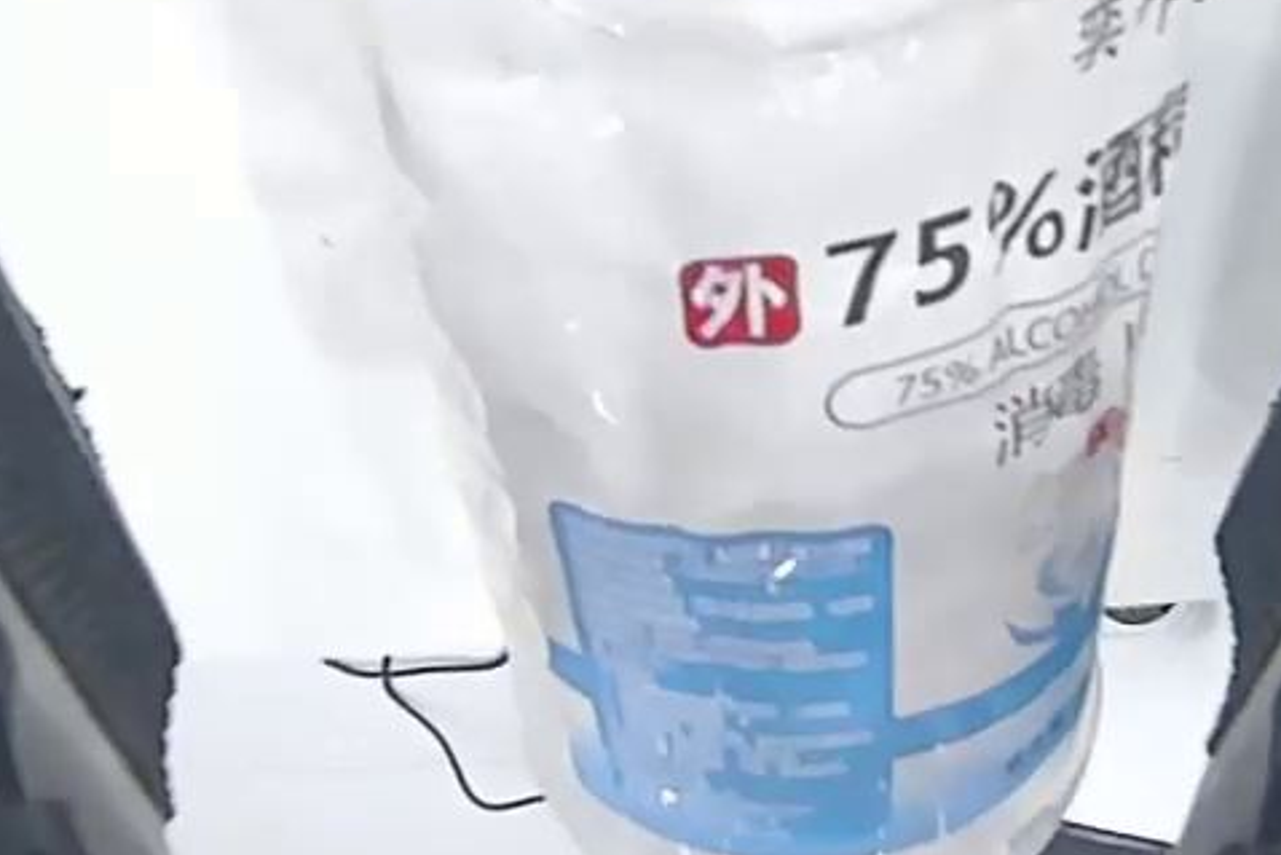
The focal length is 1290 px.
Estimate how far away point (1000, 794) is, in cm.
12.2
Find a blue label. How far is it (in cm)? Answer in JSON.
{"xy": [740, 676], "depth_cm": 10.3}
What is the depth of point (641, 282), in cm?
8.0
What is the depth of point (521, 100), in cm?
7.5
